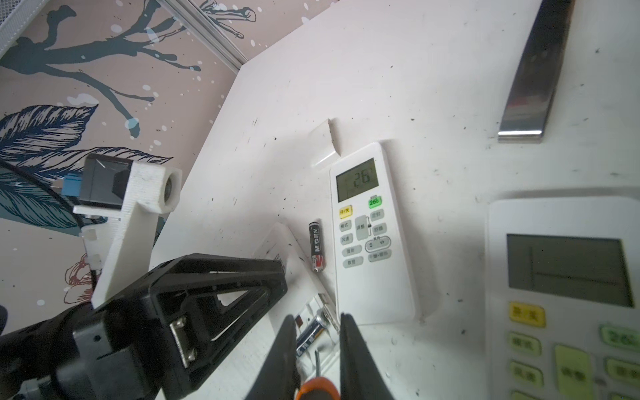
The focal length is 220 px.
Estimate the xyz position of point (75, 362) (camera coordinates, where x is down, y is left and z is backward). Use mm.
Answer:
(89, 140, -129)

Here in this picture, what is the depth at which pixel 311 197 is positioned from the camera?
24.0cm

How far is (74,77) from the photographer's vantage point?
45.0cm

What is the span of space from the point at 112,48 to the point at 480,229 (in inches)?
28.43

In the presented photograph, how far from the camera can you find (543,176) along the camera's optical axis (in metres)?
0.13

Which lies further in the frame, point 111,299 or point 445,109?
point 445,109

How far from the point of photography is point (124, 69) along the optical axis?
501 mm

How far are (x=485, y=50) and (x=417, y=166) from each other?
0.10 metres

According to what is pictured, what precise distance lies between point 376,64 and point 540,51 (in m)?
0.15

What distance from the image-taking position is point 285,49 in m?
0.46

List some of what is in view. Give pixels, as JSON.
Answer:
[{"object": "orange-and-black-handled screwdriver", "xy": [317, 389]}]

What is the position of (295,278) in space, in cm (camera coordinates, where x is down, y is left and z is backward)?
(6.5, 2.0, -19.1)

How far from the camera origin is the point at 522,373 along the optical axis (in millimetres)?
93

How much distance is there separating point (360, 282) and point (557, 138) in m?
0.14

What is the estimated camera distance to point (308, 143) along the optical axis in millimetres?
284

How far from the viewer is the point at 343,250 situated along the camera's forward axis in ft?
0.56

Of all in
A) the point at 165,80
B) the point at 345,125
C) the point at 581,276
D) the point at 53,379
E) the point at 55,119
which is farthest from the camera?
the point at 165,80

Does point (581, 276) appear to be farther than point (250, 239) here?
No
